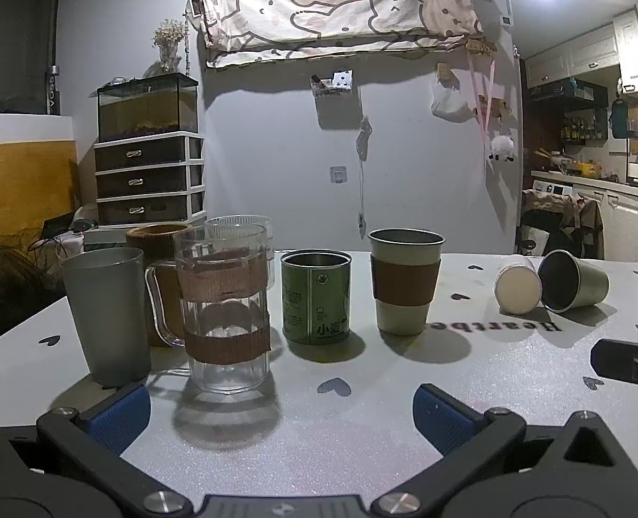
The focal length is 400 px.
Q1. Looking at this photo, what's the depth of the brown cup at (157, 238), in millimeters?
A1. ~363 mm

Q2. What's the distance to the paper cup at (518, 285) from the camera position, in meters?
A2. ~0.467 m

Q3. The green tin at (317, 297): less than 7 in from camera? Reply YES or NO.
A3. NO

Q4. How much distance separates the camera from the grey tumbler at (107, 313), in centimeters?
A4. ~29.8 cm

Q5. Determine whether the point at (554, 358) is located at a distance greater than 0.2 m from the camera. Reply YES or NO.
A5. YES

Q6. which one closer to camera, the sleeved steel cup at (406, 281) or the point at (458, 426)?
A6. the point at (458, 426)

